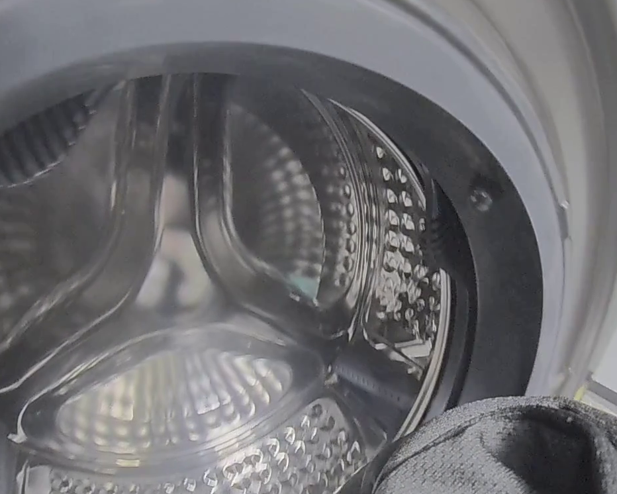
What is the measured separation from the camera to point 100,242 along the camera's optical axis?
307 mm

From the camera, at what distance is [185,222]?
33.4 centimetres

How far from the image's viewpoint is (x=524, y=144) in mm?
97

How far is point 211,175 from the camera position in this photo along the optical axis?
1.119 ft

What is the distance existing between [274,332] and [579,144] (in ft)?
1.18

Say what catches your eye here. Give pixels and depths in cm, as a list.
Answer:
- perforated steel drum (179, 418): 36.3 cm

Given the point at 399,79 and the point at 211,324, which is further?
the point at 211,324

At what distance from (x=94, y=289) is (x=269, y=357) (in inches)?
8.32

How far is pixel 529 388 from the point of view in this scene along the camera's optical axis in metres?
0.16

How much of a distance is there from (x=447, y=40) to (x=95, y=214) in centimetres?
32.0

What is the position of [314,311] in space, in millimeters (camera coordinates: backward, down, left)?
(-432, 80, -6)

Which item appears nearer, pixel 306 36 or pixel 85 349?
pixel 306 36

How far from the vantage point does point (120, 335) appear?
33.2cm

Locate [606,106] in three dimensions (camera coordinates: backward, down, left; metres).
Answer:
(-0.119, -0.073, -0.127)

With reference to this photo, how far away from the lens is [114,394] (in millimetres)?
337

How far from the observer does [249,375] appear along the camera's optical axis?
0.41 meters

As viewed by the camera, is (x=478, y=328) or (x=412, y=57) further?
(x=478, y=328)

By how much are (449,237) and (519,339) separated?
6.7 centimetres
